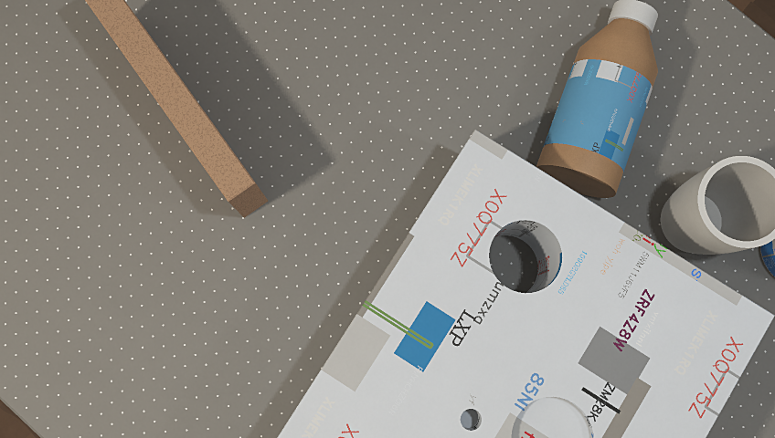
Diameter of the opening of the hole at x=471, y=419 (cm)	1.2 centimeters
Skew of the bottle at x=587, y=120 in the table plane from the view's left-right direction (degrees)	69 degrees
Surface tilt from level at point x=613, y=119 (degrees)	12 degrees
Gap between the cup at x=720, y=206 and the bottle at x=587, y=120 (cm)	3.5 centimeters
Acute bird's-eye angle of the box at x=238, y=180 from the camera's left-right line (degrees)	54 degrees
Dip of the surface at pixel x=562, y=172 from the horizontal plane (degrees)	90 degrees
